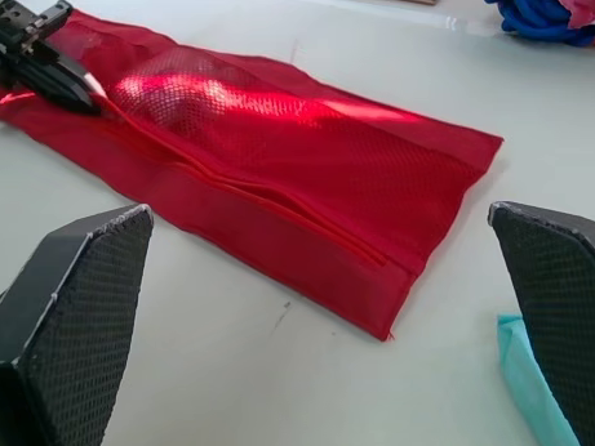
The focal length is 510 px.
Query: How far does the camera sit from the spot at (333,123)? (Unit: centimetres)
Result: 36.3
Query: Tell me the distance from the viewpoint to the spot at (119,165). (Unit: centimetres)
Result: 33.4
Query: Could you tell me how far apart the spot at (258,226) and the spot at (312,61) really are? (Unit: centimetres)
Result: 23.0
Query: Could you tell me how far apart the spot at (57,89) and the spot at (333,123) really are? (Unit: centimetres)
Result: 21.5
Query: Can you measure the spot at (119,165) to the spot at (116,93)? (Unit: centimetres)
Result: 7.8
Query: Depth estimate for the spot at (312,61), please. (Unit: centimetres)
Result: 45.6
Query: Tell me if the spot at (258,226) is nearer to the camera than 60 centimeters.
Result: Yes
